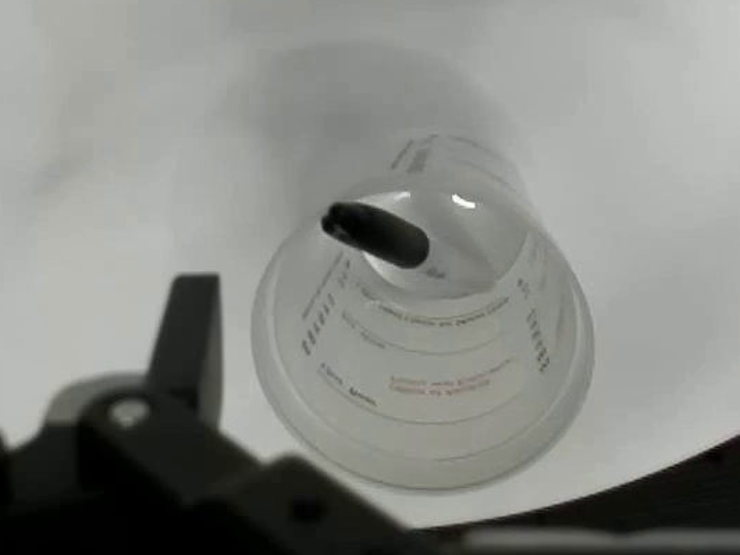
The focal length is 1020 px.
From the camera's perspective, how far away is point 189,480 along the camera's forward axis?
0.101 m

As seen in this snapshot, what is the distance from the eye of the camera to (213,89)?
0.373 m

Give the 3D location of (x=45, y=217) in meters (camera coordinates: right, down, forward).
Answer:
(-0.130, -0.024, 0.400)

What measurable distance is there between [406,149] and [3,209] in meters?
0.165

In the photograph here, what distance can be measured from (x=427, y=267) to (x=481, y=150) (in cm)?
4.8

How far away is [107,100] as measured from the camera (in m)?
0.379

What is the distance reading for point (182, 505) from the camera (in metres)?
0.096

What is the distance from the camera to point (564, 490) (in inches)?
16.58

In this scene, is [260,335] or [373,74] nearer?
[260,335]

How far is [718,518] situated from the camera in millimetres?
1217

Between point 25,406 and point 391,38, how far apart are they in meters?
0.224

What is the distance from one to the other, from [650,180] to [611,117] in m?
0.027

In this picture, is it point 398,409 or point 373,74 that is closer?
point 398,409

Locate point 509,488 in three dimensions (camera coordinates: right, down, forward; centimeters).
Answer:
(5.5, 8.3, 41.8)

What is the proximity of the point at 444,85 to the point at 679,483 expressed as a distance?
0.948 metres

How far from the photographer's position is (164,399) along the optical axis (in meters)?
0.119

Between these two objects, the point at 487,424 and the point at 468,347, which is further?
the point at 468,347

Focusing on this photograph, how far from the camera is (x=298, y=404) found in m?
0.303

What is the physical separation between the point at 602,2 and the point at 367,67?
0.275 ft

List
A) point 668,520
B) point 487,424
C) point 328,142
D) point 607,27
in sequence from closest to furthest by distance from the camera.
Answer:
point 487,424 < point 607,27 < point 328,142 < point 668,520

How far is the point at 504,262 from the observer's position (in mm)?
383

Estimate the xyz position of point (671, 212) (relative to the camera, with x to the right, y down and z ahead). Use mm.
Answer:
(108, -24, 376)

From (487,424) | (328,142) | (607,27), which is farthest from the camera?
(328,142)
